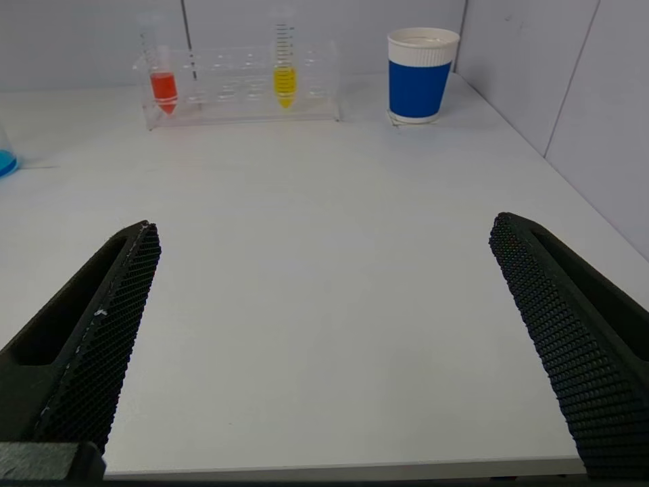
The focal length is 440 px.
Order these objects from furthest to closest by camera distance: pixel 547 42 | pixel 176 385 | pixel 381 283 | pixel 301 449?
pixel 547 42 → pixel 381 283 → pixel 176 385 → pixel 301 449

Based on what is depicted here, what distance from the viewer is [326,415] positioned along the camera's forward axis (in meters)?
0.233

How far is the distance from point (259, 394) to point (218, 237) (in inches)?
6.01

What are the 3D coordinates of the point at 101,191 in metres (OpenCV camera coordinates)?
(-0.217, -0.051, 0.413)

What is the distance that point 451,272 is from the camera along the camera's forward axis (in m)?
0.324

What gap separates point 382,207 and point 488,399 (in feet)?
0.627

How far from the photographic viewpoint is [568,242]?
35.6 centimetres

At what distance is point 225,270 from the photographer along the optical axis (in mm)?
324

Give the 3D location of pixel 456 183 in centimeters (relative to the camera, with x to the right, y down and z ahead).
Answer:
(12.3, -5.6, 42.5)

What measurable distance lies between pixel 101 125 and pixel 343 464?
0.507m

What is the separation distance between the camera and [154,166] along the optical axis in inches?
17.82

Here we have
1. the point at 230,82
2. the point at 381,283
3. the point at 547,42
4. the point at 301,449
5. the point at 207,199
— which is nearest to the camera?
the point at 301,449

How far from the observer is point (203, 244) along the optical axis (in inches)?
13.72

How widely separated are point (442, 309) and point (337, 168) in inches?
7.99

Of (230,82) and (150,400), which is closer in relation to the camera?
(150,400)

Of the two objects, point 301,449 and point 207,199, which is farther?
point 207,199

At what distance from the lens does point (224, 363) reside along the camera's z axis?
25.8cm

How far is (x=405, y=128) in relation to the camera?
522 mm

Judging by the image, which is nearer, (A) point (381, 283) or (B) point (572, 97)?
(A) point (381, 283)

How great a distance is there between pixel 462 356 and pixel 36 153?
492mm

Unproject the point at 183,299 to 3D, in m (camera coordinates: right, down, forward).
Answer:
(-0.099, 0.039, 0.300)

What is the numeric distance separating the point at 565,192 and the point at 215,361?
34.1 cm

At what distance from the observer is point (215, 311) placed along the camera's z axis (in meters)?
0.291
